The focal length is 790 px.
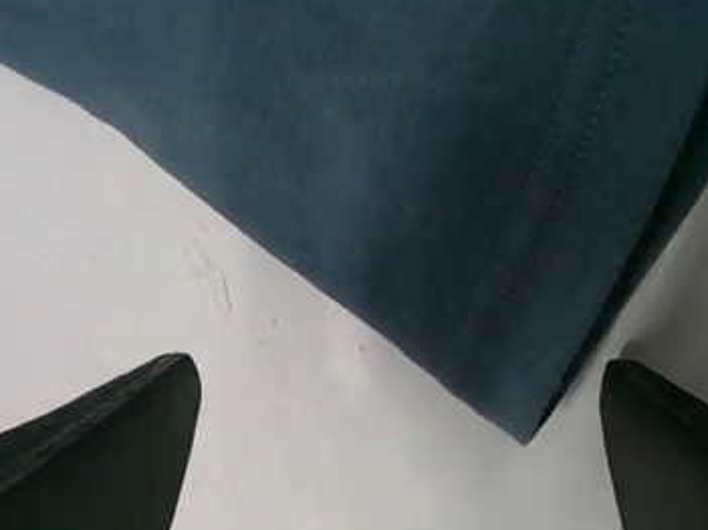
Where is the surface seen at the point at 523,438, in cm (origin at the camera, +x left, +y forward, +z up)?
(-3.6, 16.4, -3.7)

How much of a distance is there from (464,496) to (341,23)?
4.39 inches

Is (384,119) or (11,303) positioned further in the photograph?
(11,303)

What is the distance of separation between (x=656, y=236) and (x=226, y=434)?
14.6 centimetres

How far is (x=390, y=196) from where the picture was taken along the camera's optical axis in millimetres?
158

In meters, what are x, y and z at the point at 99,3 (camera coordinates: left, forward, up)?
(0.056, 0.183, 0.059)

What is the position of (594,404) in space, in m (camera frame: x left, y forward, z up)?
(-0.048, 0.154, -0.028)

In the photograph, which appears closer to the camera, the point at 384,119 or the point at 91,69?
the point at 384,119

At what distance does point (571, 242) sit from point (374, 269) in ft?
0.15

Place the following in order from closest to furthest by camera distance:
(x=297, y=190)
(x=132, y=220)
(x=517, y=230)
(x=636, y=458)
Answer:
(x=636, y=458) → (x=517, y=230) → (x=297, y=190) → (x=132, y=220)

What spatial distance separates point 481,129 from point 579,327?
1.60 inches

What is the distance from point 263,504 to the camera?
23.7 centimetres

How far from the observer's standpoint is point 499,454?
17.5cm

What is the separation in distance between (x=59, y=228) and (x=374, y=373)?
113 millimetres

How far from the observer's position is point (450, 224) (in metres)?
0.15

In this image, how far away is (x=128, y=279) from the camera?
233 millimetres

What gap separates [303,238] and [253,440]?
0.257 ft

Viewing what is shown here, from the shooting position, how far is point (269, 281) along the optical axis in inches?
7.77

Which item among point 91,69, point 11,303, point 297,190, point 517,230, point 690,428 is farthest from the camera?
point 11,303

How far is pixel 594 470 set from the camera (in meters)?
0.16

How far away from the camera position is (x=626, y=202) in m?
0.13

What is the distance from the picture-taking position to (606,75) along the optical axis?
12.1 cm
